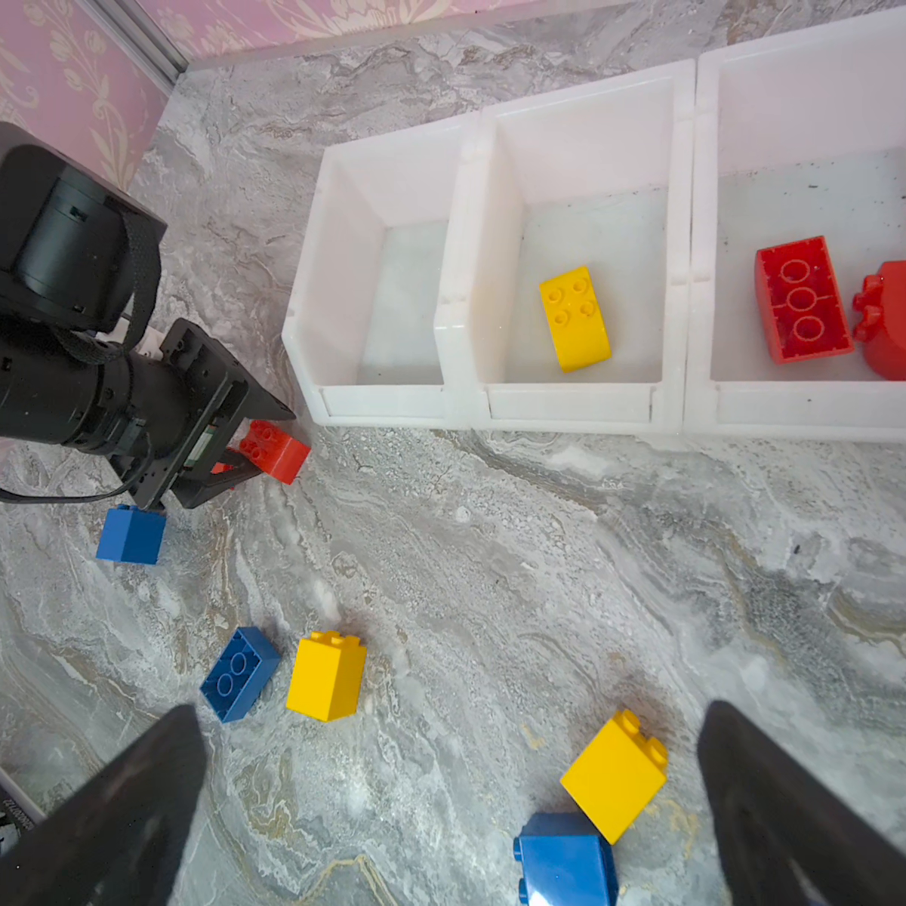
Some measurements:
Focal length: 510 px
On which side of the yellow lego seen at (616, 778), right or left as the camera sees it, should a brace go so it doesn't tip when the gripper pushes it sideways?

right

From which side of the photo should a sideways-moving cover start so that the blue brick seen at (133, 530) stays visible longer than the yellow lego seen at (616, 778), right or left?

right

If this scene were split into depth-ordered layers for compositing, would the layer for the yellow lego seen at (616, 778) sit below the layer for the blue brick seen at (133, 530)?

no

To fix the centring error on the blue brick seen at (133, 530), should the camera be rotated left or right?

left

